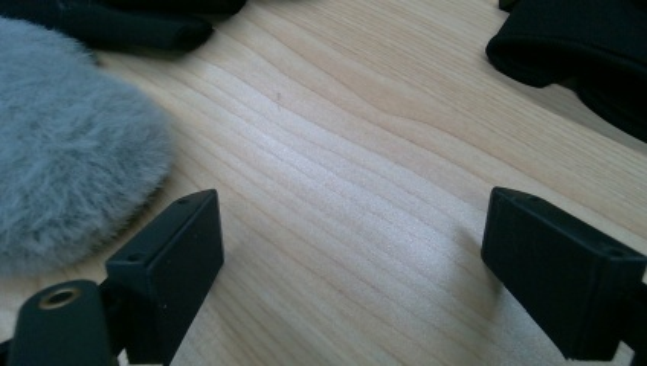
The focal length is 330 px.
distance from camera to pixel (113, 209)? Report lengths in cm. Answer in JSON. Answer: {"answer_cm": 9.3}
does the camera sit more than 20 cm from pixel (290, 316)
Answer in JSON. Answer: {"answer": false}
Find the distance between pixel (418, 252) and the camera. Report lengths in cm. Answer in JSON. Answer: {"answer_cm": 10.4}
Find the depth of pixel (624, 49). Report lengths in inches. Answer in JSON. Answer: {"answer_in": 4.5}
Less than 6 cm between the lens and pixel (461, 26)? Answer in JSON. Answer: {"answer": false}
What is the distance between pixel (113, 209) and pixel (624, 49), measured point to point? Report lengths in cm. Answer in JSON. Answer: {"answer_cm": 17.3}
